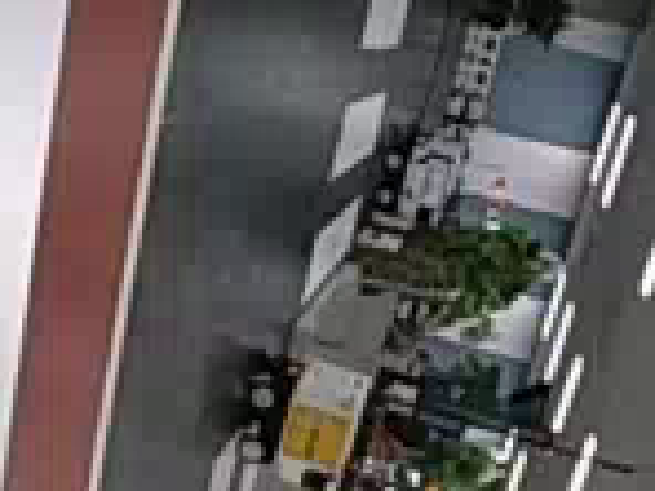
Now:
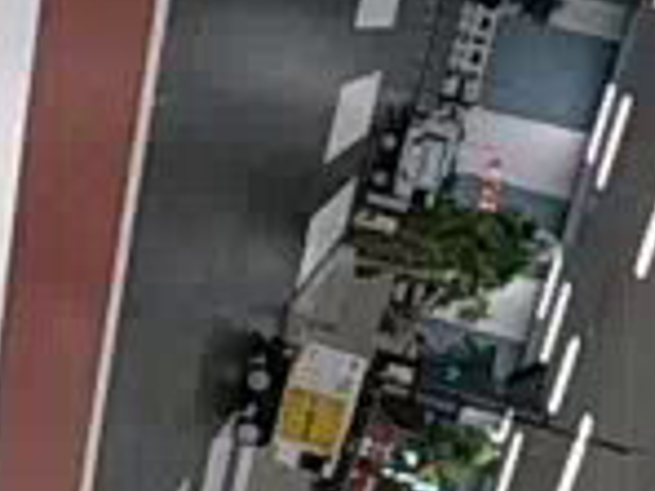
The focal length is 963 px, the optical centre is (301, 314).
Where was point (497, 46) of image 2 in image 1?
[502, 67]
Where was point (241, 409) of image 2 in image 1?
[244, 426]
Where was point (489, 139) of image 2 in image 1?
[493, 159]
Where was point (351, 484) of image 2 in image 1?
out of view
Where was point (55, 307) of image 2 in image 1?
[61, 323]
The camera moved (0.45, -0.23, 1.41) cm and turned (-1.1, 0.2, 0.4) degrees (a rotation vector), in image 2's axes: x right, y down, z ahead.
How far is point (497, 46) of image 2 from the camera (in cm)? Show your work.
Same point in image 1: (502, 67)
Lens distortion: small
Corrected for the turn = (502, 67) rotated by (1.1, -0.2, -0.4) degrees = (498, 46)
Parallax in x = 498 - 497 = 1 px, too small to triangulate
Depth: about 1461.4 cm
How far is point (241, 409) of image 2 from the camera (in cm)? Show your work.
Same point in image 1: (244, 426)
Lens distortion: small
Corrected for the turn = (244, 426) rotated by (1.1, -0.2, -0.4) degrees = (241, 408)
Parallax in y = 408 - 409 = -1 px, too small to triangulate
Depth: about 604.2 cm
